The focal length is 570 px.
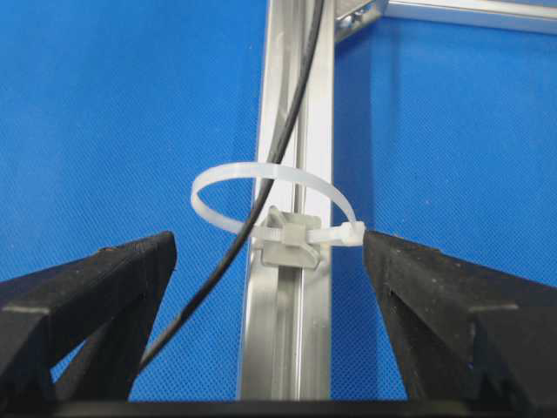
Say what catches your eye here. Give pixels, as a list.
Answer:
- wire (288, 131)

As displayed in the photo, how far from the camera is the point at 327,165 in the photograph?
218 millimetres

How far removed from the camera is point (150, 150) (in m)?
0.25

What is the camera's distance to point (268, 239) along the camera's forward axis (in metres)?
0.19

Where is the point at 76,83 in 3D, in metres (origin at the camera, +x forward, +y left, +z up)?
(0.259, 0.091, 0.061)

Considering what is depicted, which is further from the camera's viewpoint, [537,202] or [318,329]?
[537,202]

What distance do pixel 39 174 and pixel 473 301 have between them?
19.4cm

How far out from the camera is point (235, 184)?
242 millimetres

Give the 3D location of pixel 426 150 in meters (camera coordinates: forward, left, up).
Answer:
(0.257, -0.069, 0.030)

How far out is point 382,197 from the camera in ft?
0.80

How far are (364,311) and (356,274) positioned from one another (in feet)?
0.05

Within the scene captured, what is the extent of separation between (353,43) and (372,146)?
0.194ft

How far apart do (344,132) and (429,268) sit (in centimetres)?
15.0

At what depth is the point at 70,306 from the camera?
99 mm

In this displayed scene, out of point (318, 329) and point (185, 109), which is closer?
point (318, 329)

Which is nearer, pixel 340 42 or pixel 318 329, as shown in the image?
pixel 318 329

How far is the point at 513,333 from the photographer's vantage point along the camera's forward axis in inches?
3.36

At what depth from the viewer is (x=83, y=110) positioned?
25.3cm
